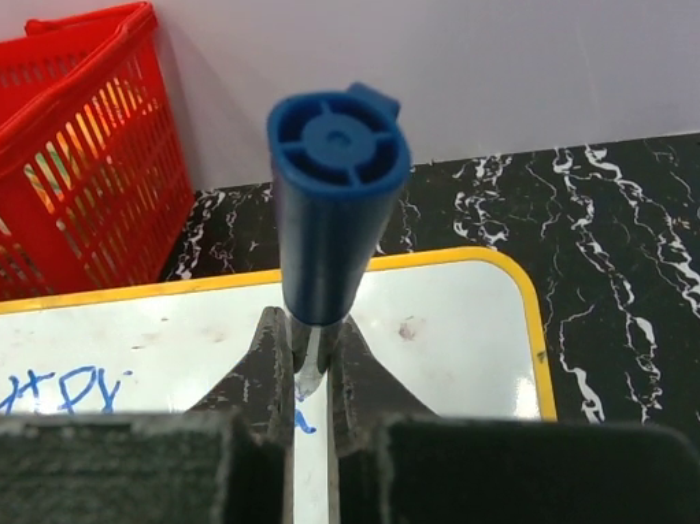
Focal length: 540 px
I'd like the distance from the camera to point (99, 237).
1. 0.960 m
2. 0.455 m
2
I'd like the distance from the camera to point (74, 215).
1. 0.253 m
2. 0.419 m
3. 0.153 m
2
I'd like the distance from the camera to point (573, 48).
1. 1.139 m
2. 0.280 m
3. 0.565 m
3
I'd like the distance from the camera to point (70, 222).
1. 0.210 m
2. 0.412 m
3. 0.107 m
2
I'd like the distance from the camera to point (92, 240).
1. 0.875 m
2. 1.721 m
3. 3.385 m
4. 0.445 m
4
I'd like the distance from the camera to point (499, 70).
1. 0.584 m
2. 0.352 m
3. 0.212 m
1
